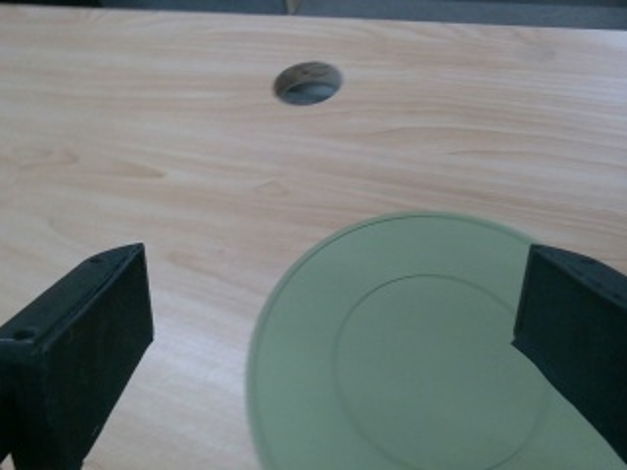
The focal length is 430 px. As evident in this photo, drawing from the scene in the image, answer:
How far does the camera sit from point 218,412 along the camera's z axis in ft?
0.593

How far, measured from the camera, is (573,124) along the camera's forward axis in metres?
0.250

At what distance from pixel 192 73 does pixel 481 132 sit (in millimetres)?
217

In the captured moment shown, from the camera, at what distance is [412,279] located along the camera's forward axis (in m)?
0.201

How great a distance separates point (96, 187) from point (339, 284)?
17.4 centimetres

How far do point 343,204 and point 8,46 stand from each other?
1.260ft

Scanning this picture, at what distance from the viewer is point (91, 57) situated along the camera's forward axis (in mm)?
362

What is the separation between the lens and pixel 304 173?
0.253 metres

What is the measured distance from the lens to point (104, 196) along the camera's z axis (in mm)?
263

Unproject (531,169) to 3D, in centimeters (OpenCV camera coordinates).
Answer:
(11.9, -3.6, 23.5)

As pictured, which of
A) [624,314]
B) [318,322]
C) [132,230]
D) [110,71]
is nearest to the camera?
[624,314]

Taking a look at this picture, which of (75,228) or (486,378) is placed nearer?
(486,378)

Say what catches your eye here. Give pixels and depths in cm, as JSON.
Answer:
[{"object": "smaller plate", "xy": [412, 353], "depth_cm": 18.1}]

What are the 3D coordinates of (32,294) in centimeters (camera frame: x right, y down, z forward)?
(-15.4, 3.3, 22.6)

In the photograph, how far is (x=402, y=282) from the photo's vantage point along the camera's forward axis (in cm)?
20.0

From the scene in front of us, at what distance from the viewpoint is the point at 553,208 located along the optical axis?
220 mm

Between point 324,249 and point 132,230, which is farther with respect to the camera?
point 132,230

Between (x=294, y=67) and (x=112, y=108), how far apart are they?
141 mm
